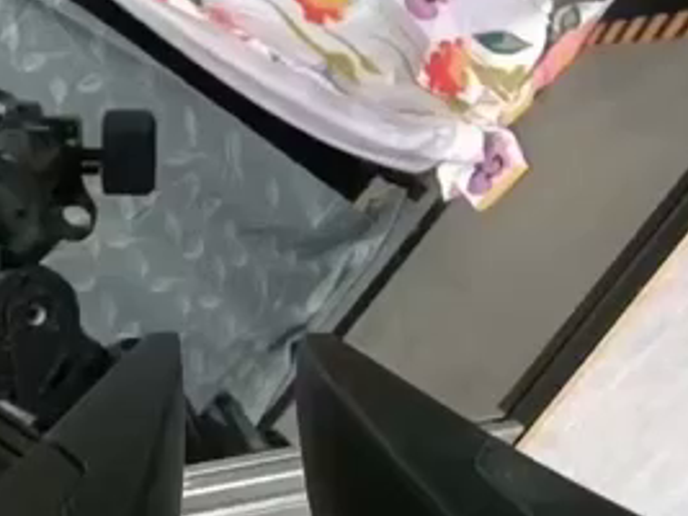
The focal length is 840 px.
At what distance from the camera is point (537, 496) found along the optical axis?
2.79 inches

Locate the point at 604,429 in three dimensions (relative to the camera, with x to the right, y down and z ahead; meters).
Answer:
(0.082, 0.055, 0.294)

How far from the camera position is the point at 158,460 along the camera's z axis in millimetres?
73

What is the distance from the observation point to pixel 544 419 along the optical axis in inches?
12.43

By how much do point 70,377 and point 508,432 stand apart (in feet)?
0.876

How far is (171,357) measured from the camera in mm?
96

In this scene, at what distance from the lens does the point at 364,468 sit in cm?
9.1

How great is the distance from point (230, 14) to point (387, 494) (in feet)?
6.152

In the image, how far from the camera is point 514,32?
2248mm

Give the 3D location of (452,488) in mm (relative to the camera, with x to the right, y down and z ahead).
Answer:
(8, 19, 72)

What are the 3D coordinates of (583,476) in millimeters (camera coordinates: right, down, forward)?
(74, 69, 287)

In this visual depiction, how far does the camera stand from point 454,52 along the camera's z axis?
215.3 cm

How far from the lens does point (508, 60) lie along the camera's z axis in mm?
2242

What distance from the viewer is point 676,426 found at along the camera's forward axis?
10.80 inches
